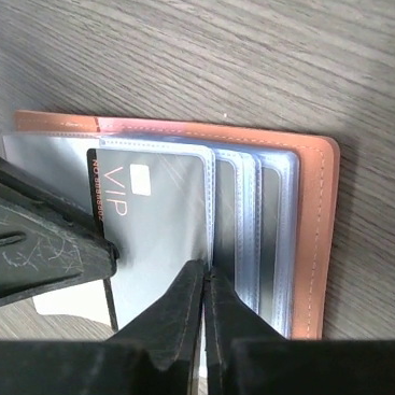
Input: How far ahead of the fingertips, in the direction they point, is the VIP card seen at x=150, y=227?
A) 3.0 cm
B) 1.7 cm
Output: B) 1.7 cm
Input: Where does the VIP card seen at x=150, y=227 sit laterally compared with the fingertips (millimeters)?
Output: Left 20 mm
